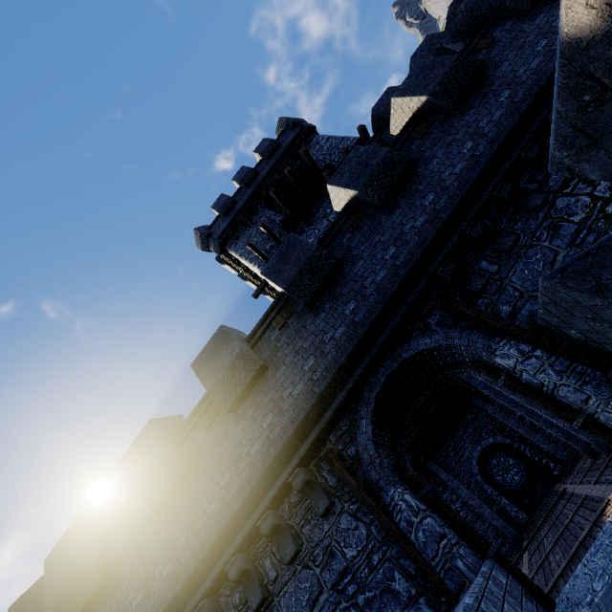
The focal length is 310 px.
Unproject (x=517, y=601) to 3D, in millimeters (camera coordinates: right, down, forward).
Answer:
(2627, 3659, 3795)

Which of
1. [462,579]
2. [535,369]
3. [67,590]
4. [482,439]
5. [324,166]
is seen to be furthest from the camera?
[482,439]

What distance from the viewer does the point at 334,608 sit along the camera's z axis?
193 inches

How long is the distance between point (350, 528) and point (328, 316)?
3.96 metres

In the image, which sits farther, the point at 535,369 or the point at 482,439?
the point at 482,439

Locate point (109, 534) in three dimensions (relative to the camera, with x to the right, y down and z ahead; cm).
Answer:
(-480, 557, 747)

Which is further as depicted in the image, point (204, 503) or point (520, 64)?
point (520, 64)

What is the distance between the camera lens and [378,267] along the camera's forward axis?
6.75 m

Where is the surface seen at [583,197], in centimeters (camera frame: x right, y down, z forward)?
(507, -198, 559)

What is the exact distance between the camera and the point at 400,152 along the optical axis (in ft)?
24.2

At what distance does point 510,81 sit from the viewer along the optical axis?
23.1ft

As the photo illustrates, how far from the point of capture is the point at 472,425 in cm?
2012

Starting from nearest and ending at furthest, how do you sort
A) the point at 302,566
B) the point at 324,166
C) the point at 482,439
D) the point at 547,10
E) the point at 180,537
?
the point at 302,566
the point at 180,537
the point at 547,10
the point at 324,166
the point at 482,439

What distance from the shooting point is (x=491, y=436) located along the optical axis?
762 inches

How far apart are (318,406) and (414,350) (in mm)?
2178

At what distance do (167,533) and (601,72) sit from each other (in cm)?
921

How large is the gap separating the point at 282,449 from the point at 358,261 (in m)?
4.36

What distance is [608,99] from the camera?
5.77 feet

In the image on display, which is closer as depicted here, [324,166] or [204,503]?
[204,503]

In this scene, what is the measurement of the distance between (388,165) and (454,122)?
1924 mm

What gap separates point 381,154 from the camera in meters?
7.53

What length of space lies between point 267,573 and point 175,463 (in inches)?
116

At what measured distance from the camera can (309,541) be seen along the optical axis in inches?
218
